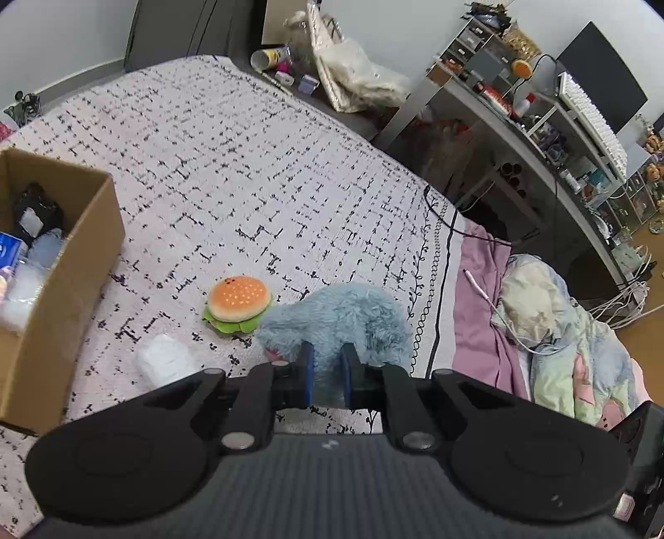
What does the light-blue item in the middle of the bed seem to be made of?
It seems to be made of soft, fluffy faux fur.
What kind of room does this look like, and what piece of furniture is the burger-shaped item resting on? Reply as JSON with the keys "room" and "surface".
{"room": "bedroom", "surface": "bed"}
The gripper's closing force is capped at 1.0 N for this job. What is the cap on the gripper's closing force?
The closing force is capped at 1.0 N.
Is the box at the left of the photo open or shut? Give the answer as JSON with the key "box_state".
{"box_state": "open"}
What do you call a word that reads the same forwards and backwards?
A palindrome
Need depth of the brown cardboard box seen at <79, 265> from the camera. Measure in meters. Roughly is fine.
About 0.16 meters
